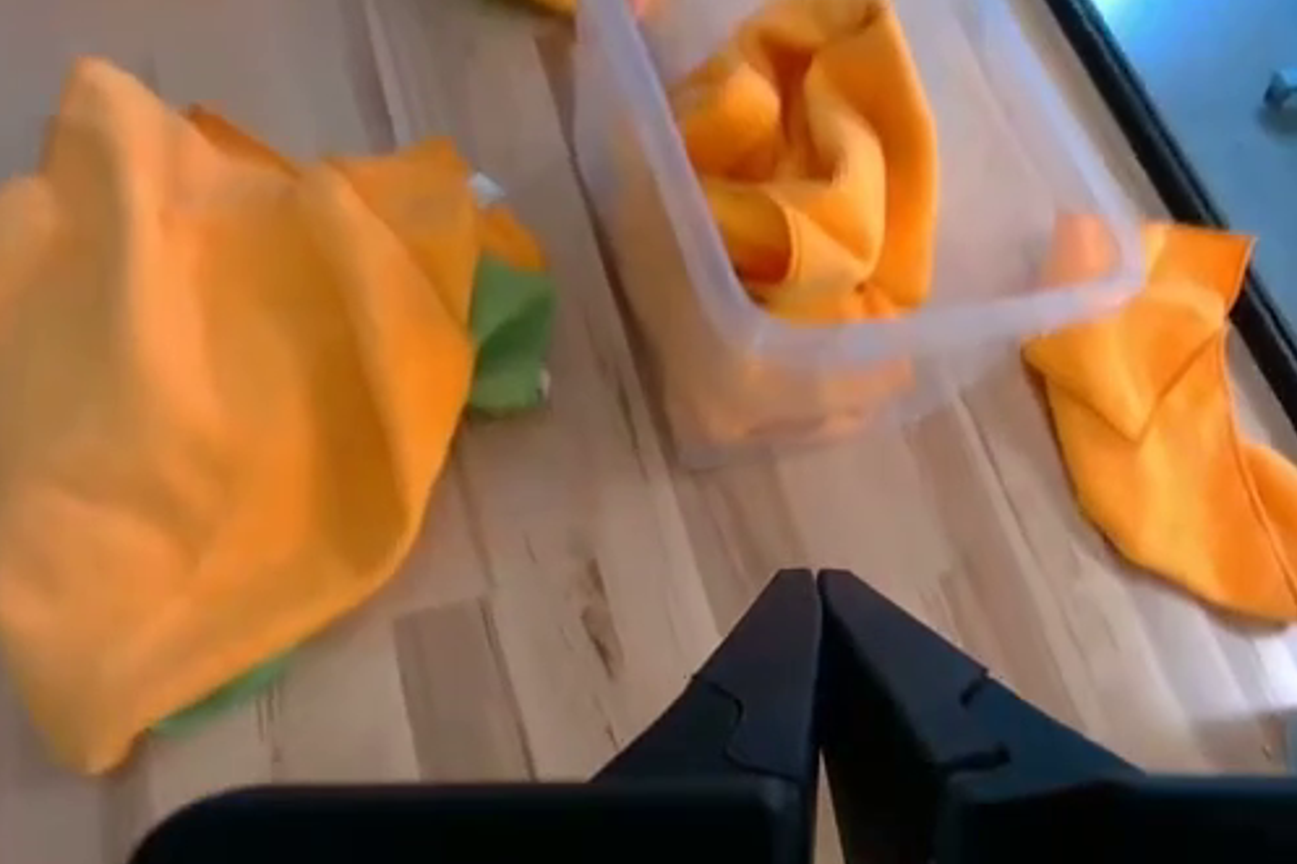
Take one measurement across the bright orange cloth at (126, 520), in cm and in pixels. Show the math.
True size ~ 23.9 cm
Edge pixels: (39, 724), (281, 161)
Apparent size = sqrt((281 - 39)**2 + (724 - 161)**2) = 613 px
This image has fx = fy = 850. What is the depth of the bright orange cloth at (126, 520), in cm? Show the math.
Distance = focal length * true size / apparent size = 850 * 23.9 / 613 = 33.1 cm
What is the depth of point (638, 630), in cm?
37.3
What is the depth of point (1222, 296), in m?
0.521
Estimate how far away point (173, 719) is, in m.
0.305
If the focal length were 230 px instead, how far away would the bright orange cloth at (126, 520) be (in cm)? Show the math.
Distance = focal length * true size / apparent size = 230 * 23.9 / 613 = 9.0 cm
